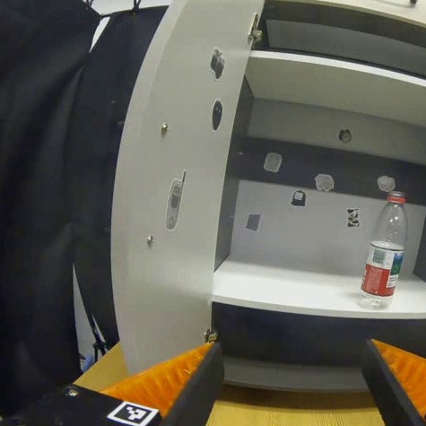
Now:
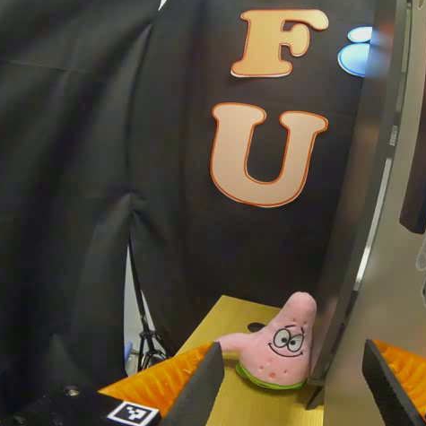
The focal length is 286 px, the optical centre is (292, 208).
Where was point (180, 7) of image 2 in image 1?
[109, 48]
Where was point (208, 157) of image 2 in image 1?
hidden
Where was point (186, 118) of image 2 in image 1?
[112, 154]
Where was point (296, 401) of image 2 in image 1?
hidden
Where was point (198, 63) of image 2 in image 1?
[120, 103]
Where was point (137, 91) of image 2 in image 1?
[72, 132]
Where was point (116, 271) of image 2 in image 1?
[65, 288]
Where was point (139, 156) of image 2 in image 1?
[76, 189]
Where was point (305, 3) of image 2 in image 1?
hidden
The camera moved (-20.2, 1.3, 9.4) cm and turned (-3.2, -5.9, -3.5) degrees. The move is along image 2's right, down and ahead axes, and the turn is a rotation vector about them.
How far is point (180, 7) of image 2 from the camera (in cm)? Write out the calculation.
Same point in image 1: (109, 48)
Lens distortion: too large to triangulate
Depth by eye ≈ 72.1 cm
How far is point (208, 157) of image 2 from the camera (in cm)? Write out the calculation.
Same point in image 1: hidden, so can't triangulate
Depth by eye ≈ 80.7 cm
